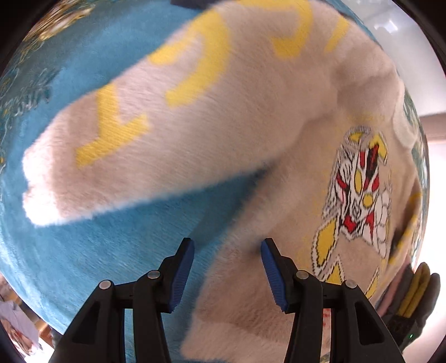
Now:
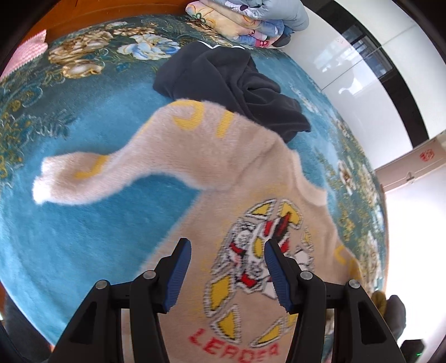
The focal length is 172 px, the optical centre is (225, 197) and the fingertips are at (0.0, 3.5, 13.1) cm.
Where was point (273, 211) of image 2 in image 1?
[364, 140]
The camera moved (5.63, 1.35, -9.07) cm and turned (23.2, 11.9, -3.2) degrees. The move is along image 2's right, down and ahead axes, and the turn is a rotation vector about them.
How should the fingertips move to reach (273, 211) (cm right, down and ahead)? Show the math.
Same point in image 1: (364, 140)
Lens distortion: too large to triangulate
Depth by eye: about 28.6 cm
Right of the camera = (x - centre x) * depth / focal length = (273 - 225) * 28.6 / 172 = 8.0 cm
Down from the camera = (y - centre y) * depth / focal length = (211 - 197) * 28.6 / 172 = 2.3 cm
Offset = (right, down, depth) - fingertips = (8.0, 2.3, 28.6) - (0.0, 3.5, 13.1) = (8.0, -1.2, 15.5) cm
If I closed now, would that point be between the fingertips? no
